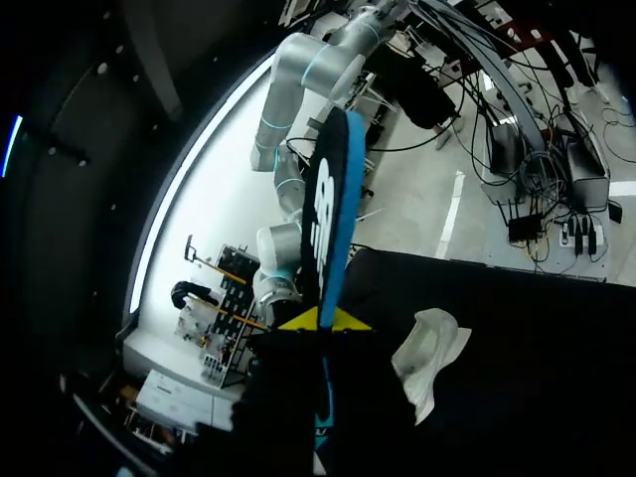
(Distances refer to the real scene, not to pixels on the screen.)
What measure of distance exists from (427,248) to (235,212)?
2.773 meters

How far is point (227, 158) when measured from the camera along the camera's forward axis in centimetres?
305.6

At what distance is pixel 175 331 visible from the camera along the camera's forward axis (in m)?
2.881

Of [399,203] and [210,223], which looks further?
[210,223]

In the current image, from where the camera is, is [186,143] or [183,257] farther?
[183,257]

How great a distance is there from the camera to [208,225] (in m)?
2.985

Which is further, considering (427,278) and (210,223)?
(210,223)

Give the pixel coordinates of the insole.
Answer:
(328, 220)

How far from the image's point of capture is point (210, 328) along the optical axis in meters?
3.053

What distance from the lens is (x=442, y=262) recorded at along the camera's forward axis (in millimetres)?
438

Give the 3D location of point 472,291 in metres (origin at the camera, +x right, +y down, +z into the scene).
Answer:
(0.299, 0.115, 0.328)

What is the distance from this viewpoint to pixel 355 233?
105.24 inches

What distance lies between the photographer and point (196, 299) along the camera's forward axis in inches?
92.57

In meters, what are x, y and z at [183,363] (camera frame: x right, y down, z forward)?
(-2.612, 2.424, 2.711)

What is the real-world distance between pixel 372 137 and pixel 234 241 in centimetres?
309.9

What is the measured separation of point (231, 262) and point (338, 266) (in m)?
2.989

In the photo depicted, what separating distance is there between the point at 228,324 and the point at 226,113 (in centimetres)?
332.5

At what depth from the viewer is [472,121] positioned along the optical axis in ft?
4.692
